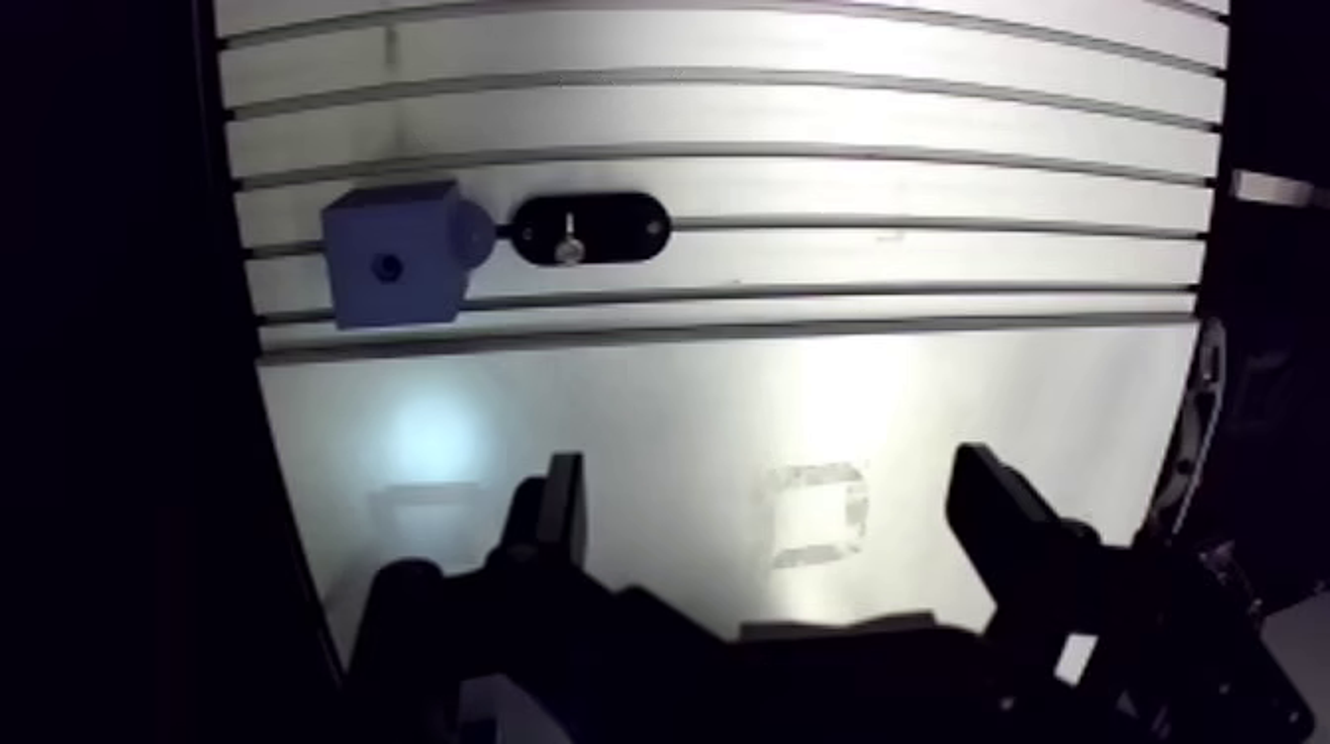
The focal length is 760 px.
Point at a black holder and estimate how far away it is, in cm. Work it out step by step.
Position in the image: (612, 226)
Edges: (501, 233), (671, 224)
Size in the image = sqrt((671 - 501)**2 + (233 - 224)**2) = 170 px
Actual size ~ 11.1 cm
Distance from the camera = focal length * actual size / size in the image = 760 * 11.1 / 170 = 49.6 cm
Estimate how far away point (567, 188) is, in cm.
48.4
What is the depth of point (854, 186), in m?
0.499
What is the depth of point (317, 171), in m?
0.469
